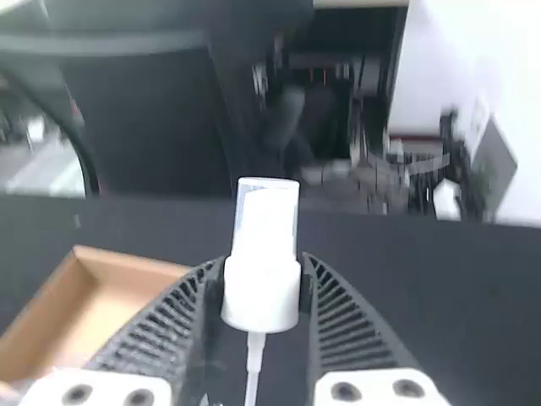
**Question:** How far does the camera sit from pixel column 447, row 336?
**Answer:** Roughly 371 millimeters from the viewpoint.

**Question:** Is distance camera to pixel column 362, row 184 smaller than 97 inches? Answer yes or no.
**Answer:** yes

